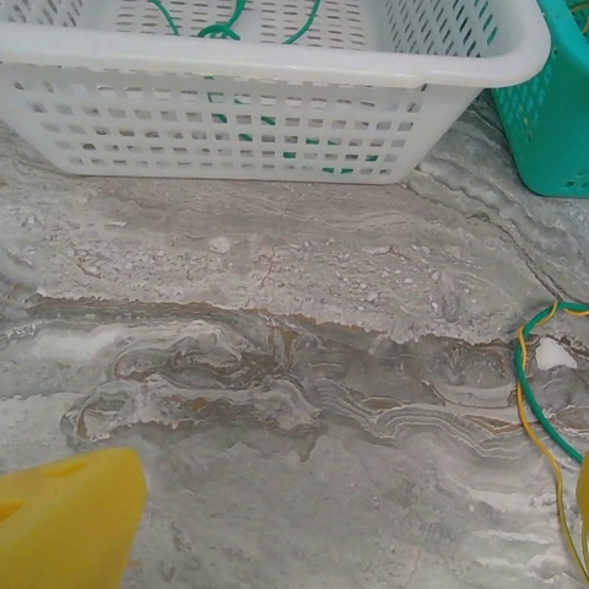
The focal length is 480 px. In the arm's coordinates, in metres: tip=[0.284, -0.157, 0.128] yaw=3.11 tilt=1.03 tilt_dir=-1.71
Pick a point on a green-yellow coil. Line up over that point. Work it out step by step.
Green-yellow coil: pixel (528, 396)
Spot straight below the gripper: (312, 540)
Gap right in the image ≈ 0.098 m
Gap up in the image ≈ 0.062 m
Image right, in the arm's axes = (cos(yaw), sin(yaw)) = (cos(3.11), sin(3.11)) = (-1.000, 0.032)
Image up, in the arm's axes = (-sin(yaw), cos(yaw)) = (-0.032, -1.000)
Move = gap right × image right + gap up × image up = 0.098 × (-1.000, 0.032) + 0.062 × (-0.032, -1.000) = (-0.100, -0.059) m
Goal = tip + move = (0.284, -0.157) + (-0.100, -0.059) = (0.184, -0.216) m
Distance to move = √((-0.100)² + (-0.059)²) = 0.116 m
Already lined up (within 0.02 m)? 0.116 ≥ 0.02, so no
